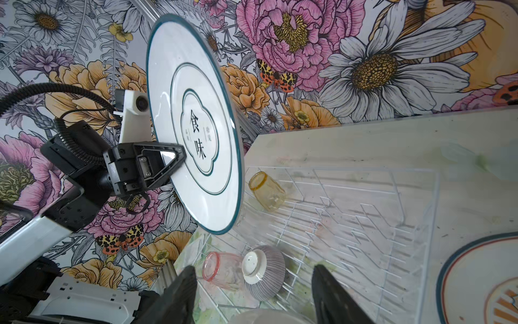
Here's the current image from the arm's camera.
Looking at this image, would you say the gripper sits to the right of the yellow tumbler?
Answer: no
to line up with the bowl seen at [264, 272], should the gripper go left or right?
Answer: right
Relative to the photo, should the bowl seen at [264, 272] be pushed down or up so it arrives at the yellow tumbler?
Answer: up
